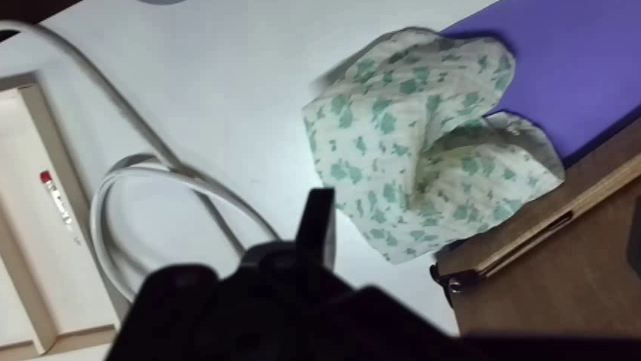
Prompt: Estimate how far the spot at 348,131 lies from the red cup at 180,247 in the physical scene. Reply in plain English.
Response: I don't see any red cup in this image.

Prompt: Which one is closer up, the spot at 383,207 or the wooden tray at 6,221? Reply in plain English.
Response: Of the two, the spot at 383,207 and the wooden tray at 6,221, the one nearest the camera is the spot at 383,207.

